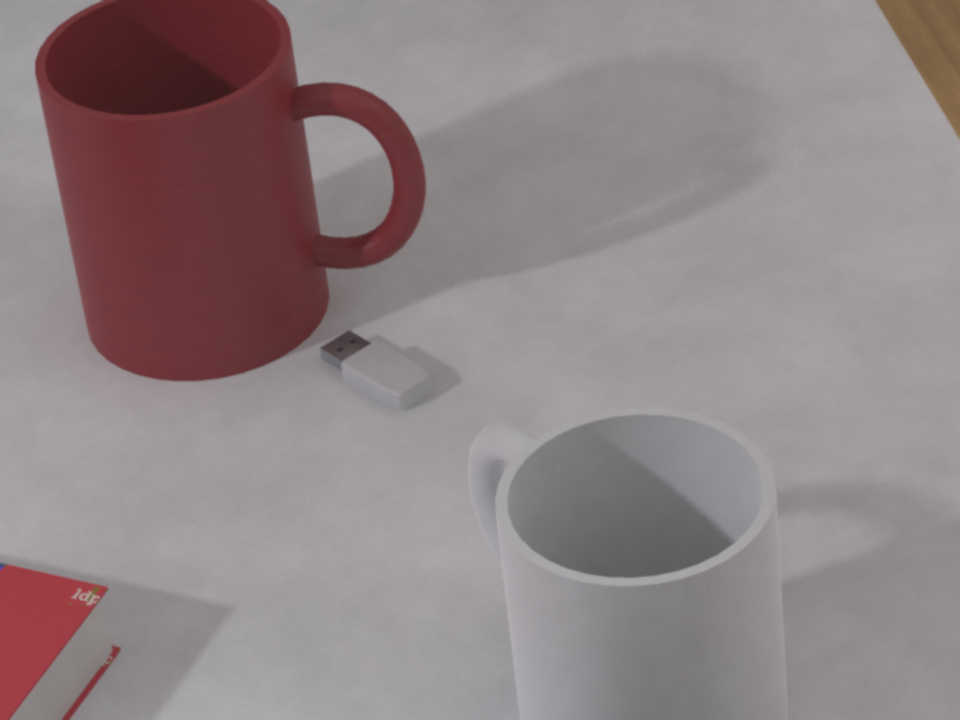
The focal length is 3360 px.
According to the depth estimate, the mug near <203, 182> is 97.9 cm from the camera.
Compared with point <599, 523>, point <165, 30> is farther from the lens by 15.2 cm.
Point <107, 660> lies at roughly 92.0 cm from the camera.
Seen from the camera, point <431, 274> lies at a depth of 105.4 cm.
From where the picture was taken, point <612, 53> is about 114.8 cm away.
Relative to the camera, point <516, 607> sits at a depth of 83.7 cm.
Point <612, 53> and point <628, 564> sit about 30.4 cm from each other.
